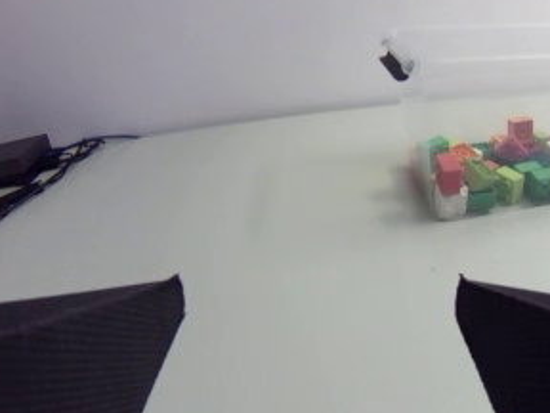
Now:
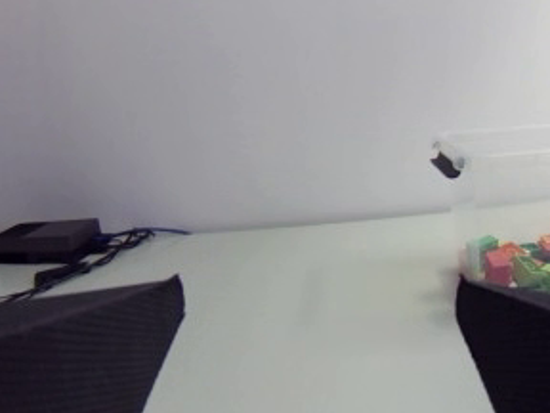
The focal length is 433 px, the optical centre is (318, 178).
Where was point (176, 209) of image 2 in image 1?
[124, 113]
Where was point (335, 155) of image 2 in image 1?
[282, 49]
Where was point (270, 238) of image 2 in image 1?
[219, 136]
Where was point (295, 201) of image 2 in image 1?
[243, 97]
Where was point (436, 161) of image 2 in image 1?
[385, 60]
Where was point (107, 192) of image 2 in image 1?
[55, 104]
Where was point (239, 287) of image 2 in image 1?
[190, 192]
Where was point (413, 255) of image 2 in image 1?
[364, 151]
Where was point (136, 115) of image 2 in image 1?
[77, 23]
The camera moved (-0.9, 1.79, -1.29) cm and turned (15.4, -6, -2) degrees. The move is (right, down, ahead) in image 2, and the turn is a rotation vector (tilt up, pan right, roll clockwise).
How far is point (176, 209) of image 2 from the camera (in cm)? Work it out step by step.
Same point in image 1: (124, 113)
Lens distortion: too large to triangulate
Estimated depth ≈ 83.3 cm
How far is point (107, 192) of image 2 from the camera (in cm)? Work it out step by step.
Same point in image 1: (55, 104)
Lens distortion: too large to triangulate
Estimated depth ≈ 83.4 cm
